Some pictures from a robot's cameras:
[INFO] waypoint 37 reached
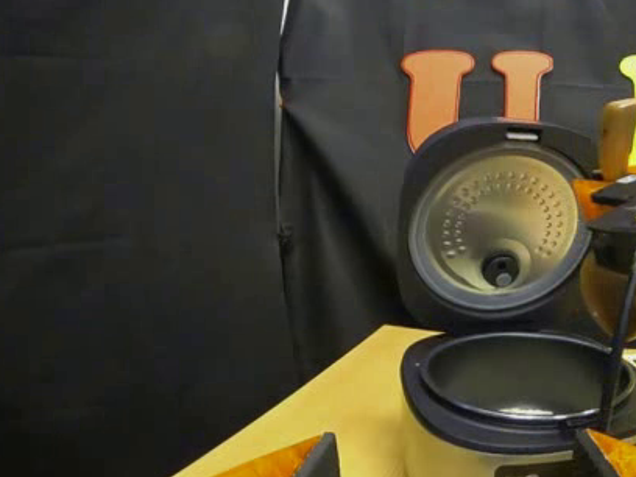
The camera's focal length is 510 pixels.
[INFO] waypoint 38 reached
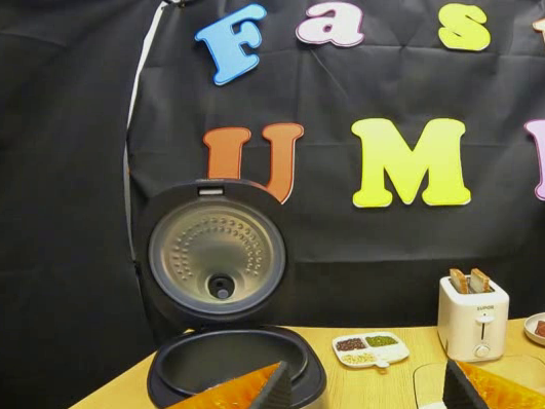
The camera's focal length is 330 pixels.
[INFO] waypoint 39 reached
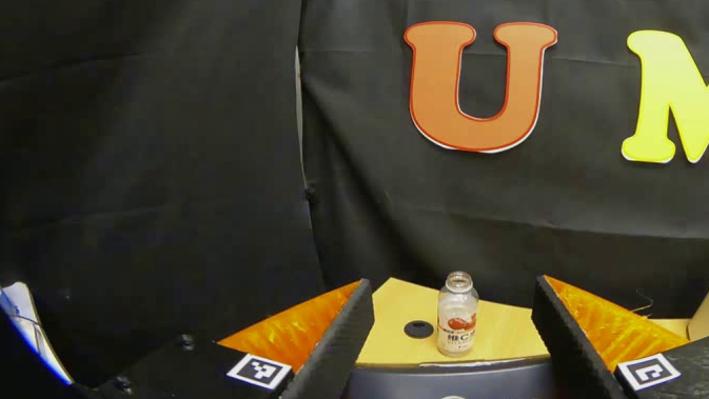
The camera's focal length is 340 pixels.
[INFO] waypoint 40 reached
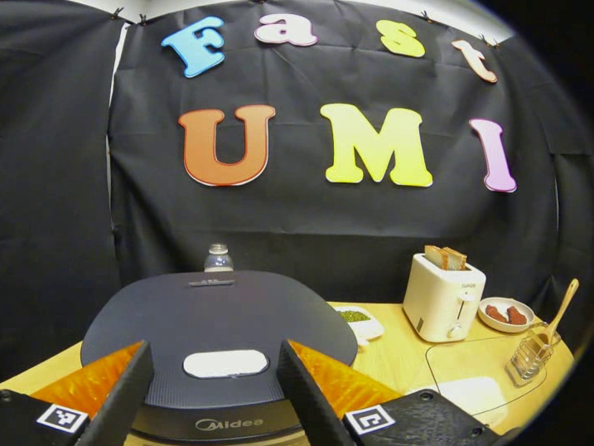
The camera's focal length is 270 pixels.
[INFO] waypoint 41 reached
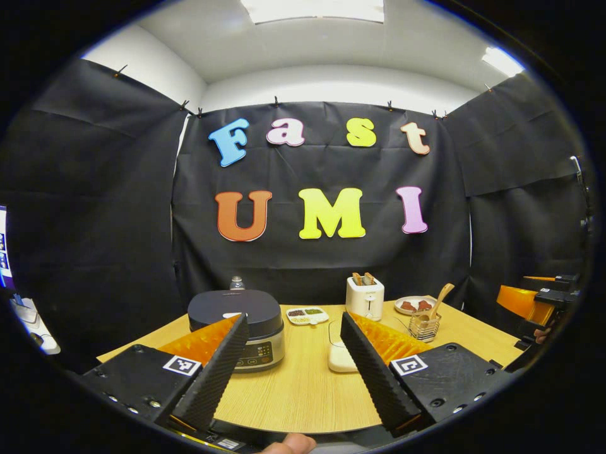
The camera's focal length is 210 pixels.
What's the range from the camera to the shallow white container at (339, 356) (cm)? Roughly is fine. Approx. 38 centimeters.
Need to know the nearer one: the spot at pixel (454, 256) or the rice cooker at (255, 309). The rice cooker at (255, 309).
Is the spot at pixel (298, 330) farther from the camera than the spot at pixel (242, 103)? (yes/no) No.
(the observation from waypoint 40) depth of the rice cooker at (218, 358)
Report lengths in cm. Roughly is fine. Approx. 14 centimeters.
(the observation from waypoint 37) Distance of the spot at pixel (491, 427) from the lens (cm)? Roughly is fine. Approx. 32 centimeters.
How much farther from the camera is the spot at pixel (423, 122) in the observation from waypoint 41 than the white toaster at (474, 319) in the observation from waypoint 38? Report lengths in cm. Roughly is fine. 53 centimeters.
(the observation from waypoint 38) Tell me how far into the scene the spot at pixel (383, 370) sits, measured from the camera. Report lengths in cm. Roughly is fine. Approx. 51 centimeters.
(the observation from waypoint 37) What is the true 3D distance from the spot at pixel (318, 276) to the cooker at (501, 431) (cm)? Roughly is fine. Approx. 76 centimeters.
